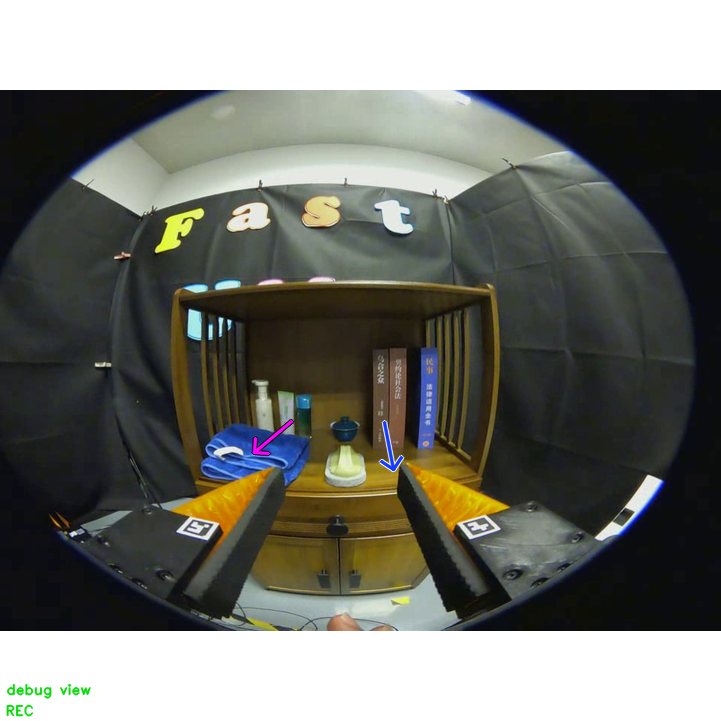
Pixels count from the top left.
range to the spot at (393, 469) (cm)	43.5
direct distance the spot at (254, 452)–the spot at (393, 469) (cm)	26.8
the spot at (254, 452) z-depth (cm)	38.6
